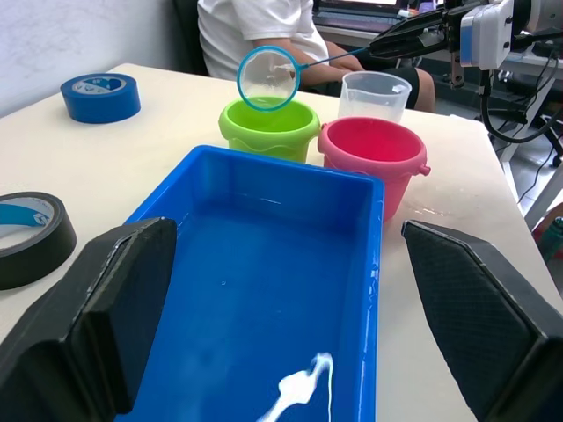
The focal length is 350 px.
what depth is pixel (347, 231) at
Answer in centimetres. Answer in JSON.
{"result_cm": 33.8}
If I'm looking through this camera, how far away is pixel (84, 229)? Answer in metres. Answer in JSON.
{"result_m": 0.339}
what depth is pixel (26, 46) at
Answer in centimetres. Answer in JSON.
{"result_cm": 57.4}
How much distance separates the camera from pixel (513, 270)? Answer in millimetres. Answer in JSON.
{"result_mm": 64}
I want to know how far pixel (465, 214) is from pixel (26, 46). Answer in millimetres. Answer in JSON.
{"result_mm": 717}
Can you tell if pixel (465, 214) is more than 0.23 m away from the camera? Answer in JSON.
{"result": true}
